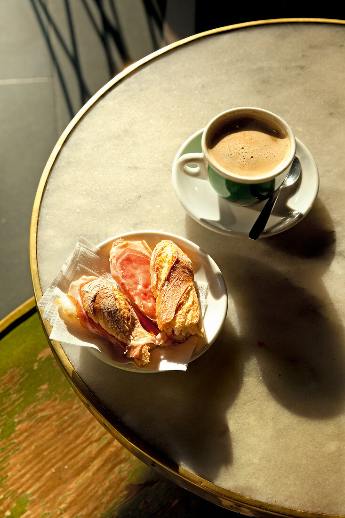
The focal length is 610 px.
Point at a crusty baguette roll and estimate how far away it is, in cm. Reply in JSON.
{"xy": [108, 316], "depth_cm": 55.4}
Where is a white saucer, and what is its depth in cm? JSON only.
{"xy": [241, 214], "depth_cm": 65.6}
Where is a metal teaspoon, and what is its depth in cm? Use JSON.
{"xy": [272, 201], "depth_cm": 64.1}
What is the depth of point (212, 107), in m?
0.738
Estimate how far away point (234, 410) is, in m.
0.597
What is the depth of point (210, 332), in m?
0.576
